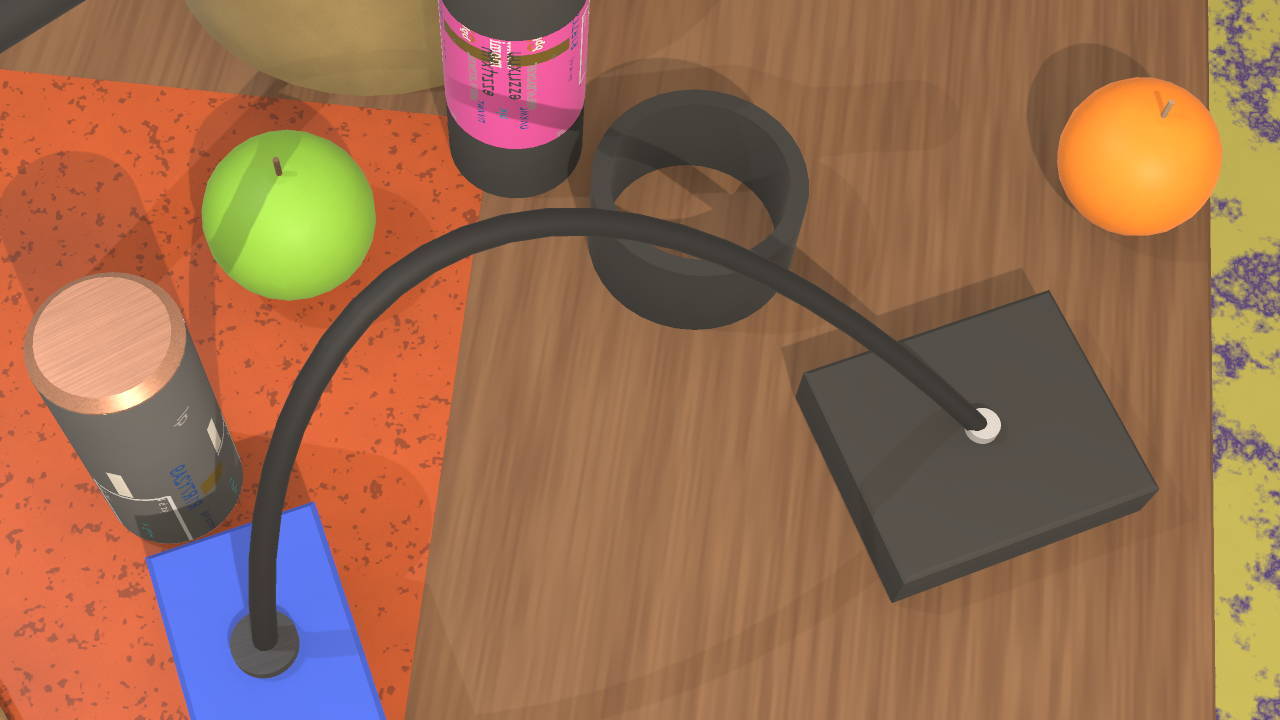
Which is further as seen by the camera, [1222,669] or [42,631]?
[1222,669]

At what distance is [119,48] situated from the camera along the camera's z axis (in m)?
0.769

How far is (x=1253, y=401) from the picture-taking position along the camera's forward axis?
66.88 inches

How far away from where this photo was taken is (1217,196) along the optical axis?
180.5 cm

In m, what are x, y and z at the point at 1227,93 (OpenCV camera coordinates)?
(0.653, -0.296, 1.865)

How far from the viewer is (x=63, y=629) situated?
65.0cm

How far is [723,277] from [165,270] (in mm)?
241

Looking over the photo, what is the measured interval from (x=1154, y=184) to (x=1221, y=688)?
3.260 feet

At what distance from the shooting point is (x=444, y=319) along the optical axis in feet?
2.355

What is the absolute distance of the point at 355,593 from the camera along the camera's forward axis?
2.174ft

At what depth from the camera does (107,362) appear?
0.554 meters

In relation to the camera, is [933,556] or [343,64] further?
[343,64]

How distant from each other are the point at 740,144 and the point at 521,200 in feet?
0.329

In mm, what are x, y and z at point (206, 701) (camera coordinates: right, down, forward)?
(-148, 117, 574)

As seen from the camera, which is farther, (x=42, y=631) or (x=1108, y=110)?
(x=1108, y=110)

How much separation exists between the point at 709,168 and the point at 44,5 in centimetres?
29.0

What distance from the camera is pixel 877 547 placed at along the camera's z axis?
66.7cm

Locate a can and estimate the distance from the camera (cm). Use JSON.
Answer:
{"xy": [135, 404], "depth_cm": 55.2}
